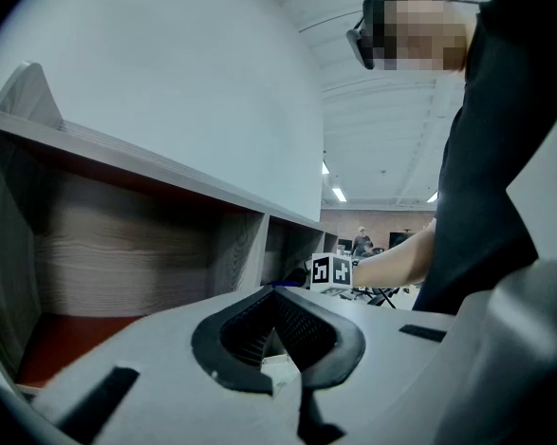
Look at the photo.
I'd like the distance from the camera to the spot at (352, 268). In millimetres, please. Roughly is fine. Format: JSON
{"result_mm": 313}
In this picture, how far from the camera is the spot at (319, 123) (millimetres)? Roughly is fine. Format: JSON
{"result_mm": 818}
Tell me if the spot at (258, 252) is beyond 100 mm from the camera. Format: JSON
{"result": true}
